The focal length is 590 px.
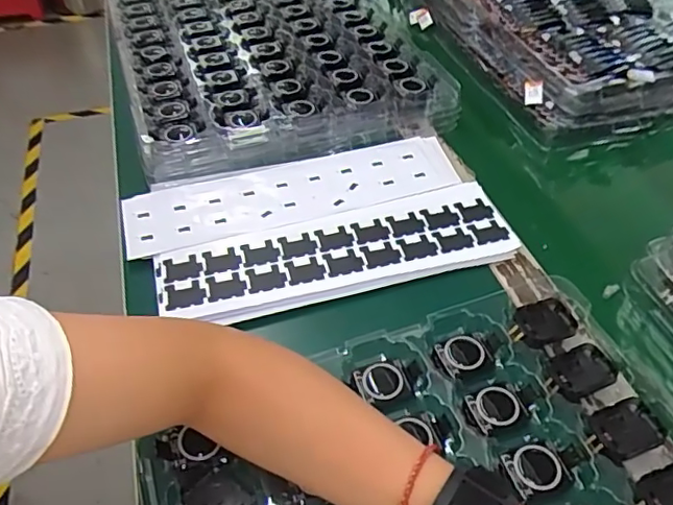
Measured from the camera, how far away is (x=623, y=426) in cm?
37.9

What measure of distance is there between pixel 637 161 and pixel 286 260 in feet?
1.478

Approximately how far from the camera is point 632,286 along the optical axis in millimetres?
483

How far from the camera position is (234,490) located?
0.356 meters

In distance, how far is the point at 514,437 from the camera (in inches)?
14.93

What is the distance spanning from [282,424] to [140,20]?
58.0 centimetres

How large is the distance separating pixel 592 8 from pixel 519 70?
0.420 ft

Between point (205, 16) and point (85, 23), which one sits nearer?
point (205, 16)

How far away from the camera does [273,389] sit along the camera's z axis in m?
0.328

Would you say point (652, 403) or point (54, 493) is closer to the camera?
point (652, 403)

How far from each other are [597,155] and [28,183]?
62.80 inches

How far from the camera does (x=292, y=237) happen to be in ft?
1.672

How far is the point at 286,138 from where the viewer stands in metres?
0.572

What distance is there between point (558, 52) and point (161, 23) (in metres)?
0.457

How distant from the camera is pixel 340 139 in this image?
0.594 m

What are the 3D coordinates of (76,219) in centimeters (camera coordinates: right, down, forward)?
(-78.9, -10.0, 178.9)

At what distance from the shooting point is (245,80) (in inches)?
24.81

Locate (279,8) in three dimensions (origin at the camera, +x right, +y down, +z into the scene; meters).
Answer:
(-0.071, -0.303, 0.732)

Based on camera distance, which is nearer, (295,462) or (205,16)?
(295,462)

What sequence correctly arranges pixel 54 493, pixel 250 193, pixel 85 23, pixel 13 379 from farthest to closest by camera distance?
1. pixel 85 23
2. pixel 54 493
3. pixel 250 193
4. pixel 13 379

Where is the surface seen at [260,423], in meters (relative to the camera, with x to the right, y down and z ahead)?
(-0.042, 0.094, 0.325)

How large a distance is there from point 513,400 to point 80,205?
1680mm

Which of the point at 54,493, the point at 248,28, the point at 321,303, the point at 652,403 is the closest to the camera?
the point at 652,403
